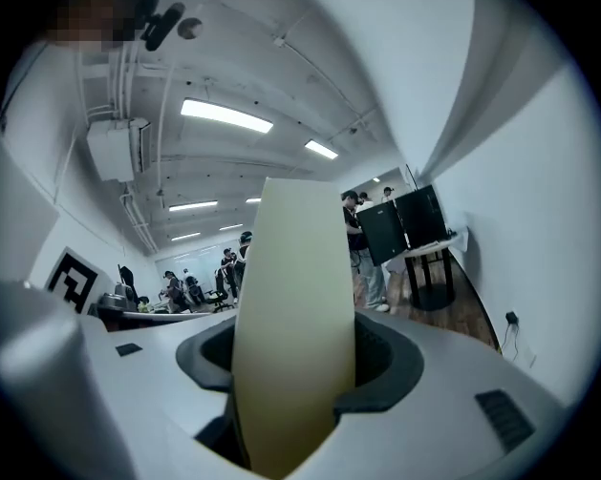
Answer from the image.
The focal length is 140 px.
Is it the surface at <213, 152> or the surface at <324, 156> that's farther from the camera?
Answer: surface at <324, 156>
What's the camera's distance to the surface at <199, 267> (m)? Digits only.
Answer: 4.94
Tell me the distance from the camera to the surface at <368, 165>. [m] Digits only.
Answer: 3.78
